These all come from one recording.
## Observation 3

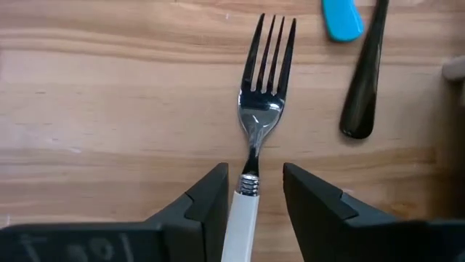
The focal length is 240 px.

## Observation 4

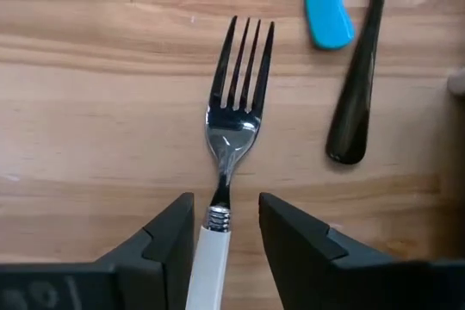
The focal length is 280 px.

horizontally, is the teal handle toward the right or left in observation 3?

right

